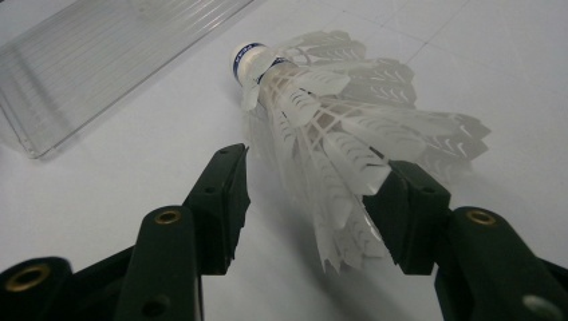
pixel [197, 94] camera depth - 18.2 cm
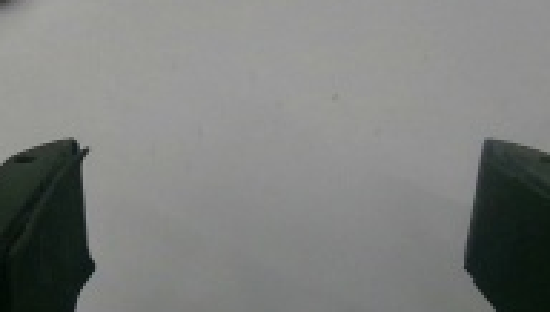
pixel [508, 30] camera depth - 17.7 cm
